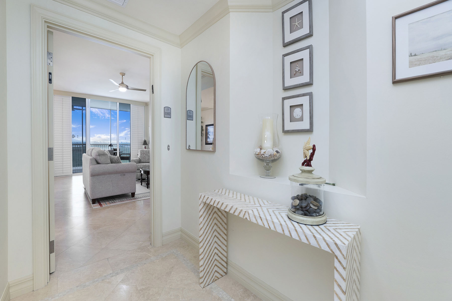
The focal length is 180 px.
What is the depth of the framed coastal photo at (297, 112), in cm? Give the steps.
Opposite edges: (297, 94), (297, 132)
Physical size ≈ 30.0 cm
Apparent size = 132 - 94 = 38 px
Depth = focal length · physical size / apparent size = 180 · 30.0 / 38 = 142.1 cm
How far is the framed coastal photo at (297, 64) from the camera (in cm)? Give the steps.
Opposite edges: (311, 44), (283, 89)
Physical size ≈ 42.0 cm
Apparent size = √((311 - 283)² + (89 - 44)²) = 53 px
Depth = focal length · physical size / apparent size = 180 · 42.0 / 53 = 142.6 cm
